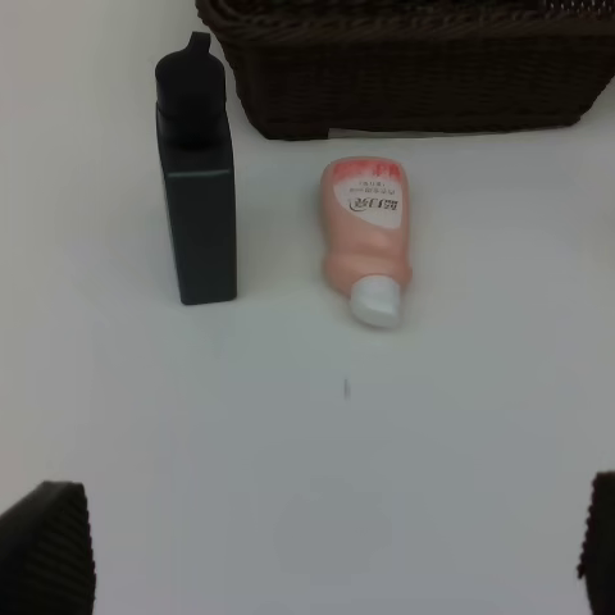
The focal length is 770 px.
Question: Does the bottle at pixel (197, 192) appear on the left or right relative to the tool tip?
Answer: The bottle at pixel (197, 192)? left.

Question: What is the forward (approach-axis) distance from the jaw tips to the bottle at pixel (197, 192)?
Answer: 26.6 cm along the approach axis.

